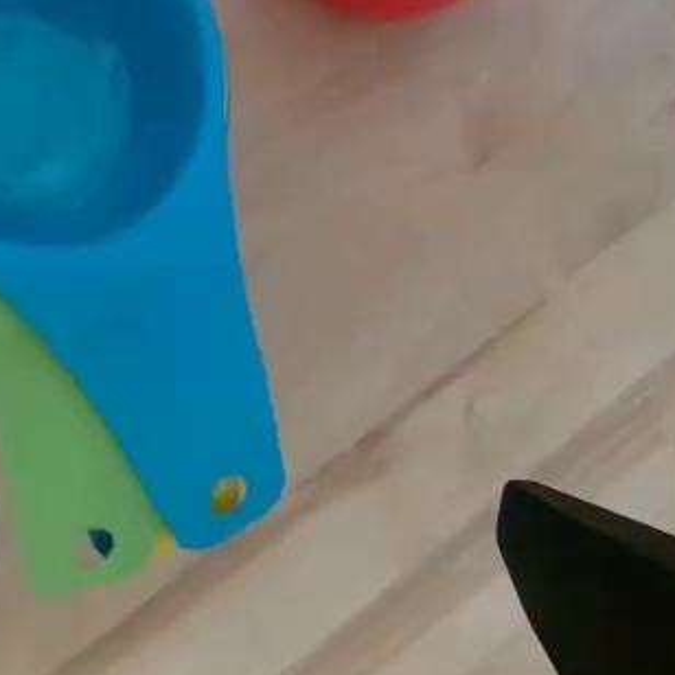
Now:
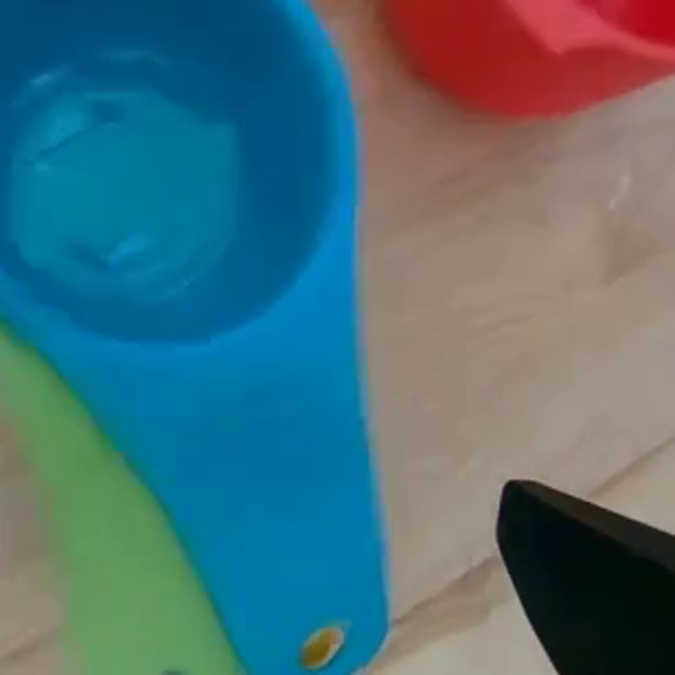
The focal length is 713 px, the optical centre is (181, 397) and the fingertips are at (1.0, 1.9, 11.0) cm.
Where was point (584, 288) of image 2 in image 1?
[452, 173]
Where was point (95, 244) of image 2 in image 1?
[3, 158]
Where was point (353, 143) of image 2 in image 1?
[220, 62]
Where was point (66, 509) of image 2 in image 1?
[2, 398]
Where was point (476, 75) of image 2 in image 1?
out of view
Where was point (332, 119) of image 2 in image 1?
[205, 40]
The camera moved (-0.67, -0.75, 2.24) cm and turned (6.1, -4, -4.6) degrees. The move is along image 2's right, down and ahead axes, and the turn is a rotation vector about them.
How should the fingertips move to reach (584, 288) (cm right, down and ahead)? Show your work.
Match in image 1: (452, 173)
Lens distortion: small
With the camera's turn undone = (452, 173) rotated by (-6.1, 4, 4.6) degrees = (517, 273)
Disparity in x = 517 - 584 = -67 px
Pixels from centre = 517 - 181 = 336 px
Depth = (focal length · move right - pixels from centre · move ahead) / disparity = (713 · (-0.67) - 336 · 2.24) / (-67) = (-477.71 - 752.64) / (-67) = -1230.35 / (-67) = 18.4 cm
Right of the camera = (x - centre x) · depth / focal length = (584 - 181) · 18.4 / 713 = 10.4 cm
Down from the camera = (y - centre y) · depth / focal length = (288 - 397) · 18.4 / 713 = -2.8 cm
Offset = (right, down, depth) - fingertips = (10.4, -2.8, 18.4) - (1.0, 1.9, 11.0) = (9.4, -4.7, 7.4) cm
Would closing now pinch that exact spot? no
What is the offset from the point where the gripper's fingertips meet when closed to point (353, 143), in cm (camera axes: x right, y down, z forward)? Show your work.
Match in image 1: (220, 62)
Lens distortion: small
With the camera's turn undone = (220, 62) rotated by (-6.1, 4, 4.6) degrees = (290, 154)
Disparity in x = 290 - 353 = -63 px
Pixels from centre = 290 - 181 = 109 px
Depth = (focal length · move right - pixels from centre · move ahead) / disparity = (713 · (-0.67) - 109 · 2.24) / (-63) = (-477.71 - 244.16) / (-63) = -721.87 / (-63) = 11.5 cm
Right of the camera = (x - centre x) · depth / focal length = (353 - 181) · 11.5 / 713 = 2.8 cm
Down from the camera = (y - centre y) · depth / focal length = (143 - 397) · 11.5 / 713 = -4.1 cm
Offset = (right, down, depth) - fingertips = (2.8, -4.1, 11.5) - (1.0, 1.9, 11.0) = (1.8, -6.0, 0.5) cm
Would closing now pinch that exact spot? no
